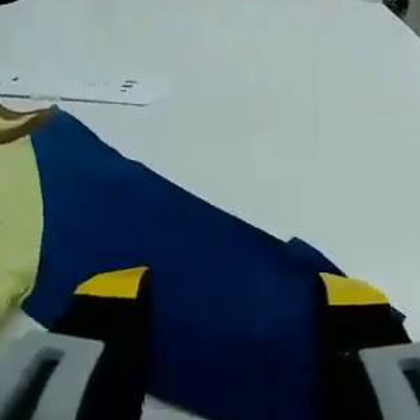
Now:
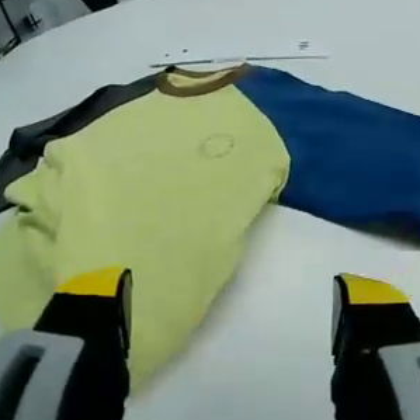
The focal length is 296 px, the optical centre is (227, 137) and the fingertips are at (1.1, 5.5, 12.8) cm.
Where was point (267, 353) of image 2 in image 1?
out of view
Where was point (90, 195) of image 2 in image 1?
out of view
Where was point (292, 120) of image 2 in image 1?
[66, 196]
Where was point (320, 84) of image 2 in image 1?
[117, 147]
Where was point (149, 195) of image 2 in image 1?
out of view
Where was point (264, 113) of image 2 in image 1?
[41, 182]
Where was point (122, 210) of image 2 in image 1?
out of view
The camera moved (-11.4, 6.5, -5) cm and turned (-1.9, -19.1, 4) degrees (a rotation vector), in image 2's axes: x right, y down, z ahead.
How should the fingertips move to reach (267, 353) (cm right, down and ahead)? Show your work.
Match in image 1: out of view, so can't triangulate
Depth by eye: about 14.1 cm
Right of the camera: about 2.4 cm
Down from the camera: about 12.8 cm
Offset = (right, down, depth) - fingertips = (2.4, 12.8, 14.1) - (1.1, 5.5, 12.8) = (1.3, 7.3, 1.3) cm
Would the fingertips close on that exact spot? no
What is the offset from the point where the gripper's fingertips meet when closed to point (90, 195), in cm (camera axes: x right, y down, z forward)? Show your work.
Match in image 1: out of view, so can't triangulate
Depth by eye: about 28.1 cm
Right of the camera: about -14.2 cm
Down from the camera: about 6.1 cm
Offset = (right, down, depth) - fingertips = (-14.2, 6.1, 28.1) - (1.1, 5.5, 12.8) = (-15.3, 0.6, 15.3) cm
Would the fingertips close on that exact spot? no
